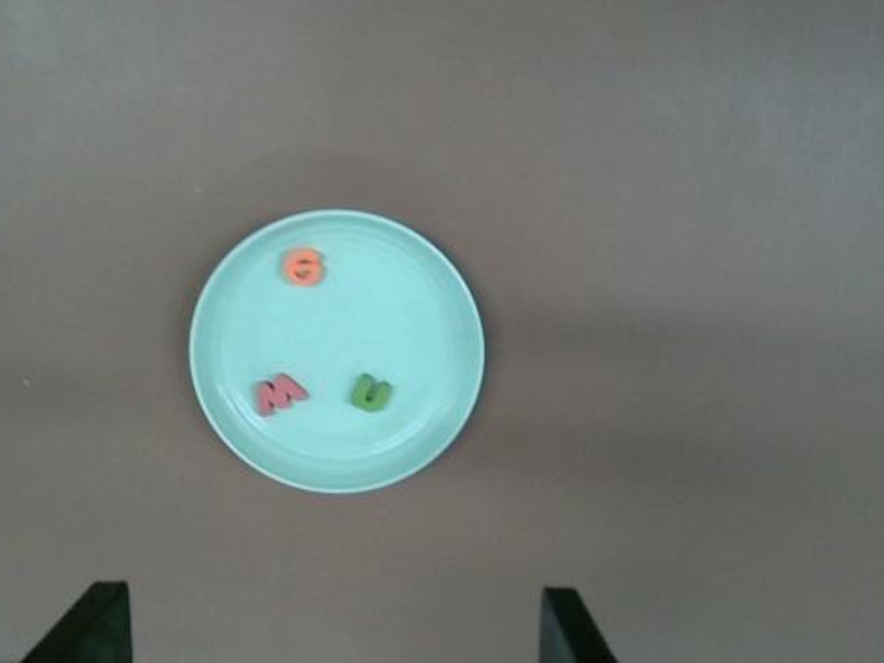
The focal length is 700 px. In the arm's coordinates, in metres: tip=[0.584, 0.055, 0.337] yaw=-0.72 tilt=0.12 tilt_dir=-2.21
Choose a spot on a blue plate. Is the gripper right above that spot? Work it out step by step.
Blue plate: pixel (385, 313)
Spot straight below the gripper: (362, 324)
Error right in the picture ≈ 0.016 m
Error up in the picture ≈ 0.007 m
Picture right, in the arm's axes = (cos(yaw), sin(yaw)) = (cos(-0.72), sin(-0.72)) = (0.752, -0.659)
Picture up, in the arm's axes = (-sin(yaw), cos(yaw)) = (0.659, 0.752)
Move = error right × picture right + error up × picture up = 0.016 × (0.752, -0.659) + 0.007 × (0.659, 0.752) = (0.017, -0.005) m
Target = tip + move = (0.584, 0.055) + (0.017, -0.005) = (0.601, 0.050) m
Distance to move = √(0.017² + (-0.005)²) = 0.018 m
Lined up (within 0.02 m)? 0.018 < 0.02, so yes
